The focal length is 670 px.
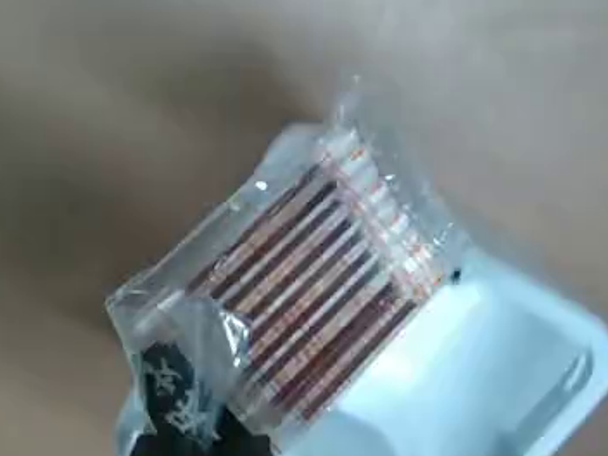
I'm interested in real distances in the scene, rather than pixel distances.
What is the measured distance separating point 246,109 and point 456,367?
17.5cm

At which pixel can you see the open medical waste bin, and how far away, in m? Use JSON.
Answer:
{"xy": [517, 379], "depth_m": 0.357}

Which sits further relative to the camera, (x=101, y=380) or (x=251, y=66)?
(x=101, y=380)

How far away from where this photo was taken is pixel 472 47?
32.8 centimetres

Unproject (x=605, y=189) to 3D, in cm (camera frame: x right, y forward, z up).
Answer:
(14.9, 34.8, 1.9)

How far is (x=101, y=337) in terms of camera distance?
0.368 meters

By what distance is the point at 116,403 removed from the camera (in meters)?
0.380

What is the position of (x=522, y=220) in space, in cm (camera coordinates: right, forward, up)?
(11.0, 35.2, 0.3)

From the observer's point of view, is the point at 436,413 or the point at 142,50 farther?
the point at 436,413

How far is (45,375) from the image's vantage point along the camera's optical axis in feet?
1.228

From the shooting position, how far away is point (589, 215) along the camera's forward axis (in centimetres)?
35.2

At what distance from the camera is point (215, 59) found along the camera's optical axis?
1.075 feet

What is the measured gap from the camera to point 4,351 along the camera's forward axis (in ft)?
1.213

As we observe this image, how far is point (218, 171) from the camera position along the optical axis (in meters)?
0.343

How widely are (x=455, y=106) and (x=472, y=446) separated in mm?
174

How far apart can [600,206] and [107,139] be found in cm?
25.1

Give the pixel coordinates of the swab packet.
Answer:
[318, 285]

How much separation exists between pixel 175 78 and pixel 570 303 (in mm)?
236
